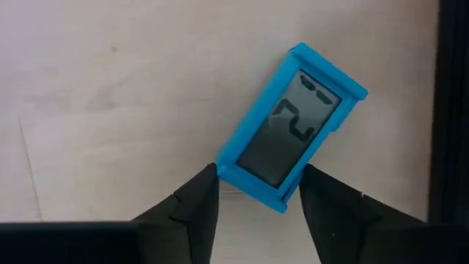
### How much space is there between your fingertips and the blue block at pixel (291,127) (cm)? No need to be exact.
Approximately 3 centimetres.

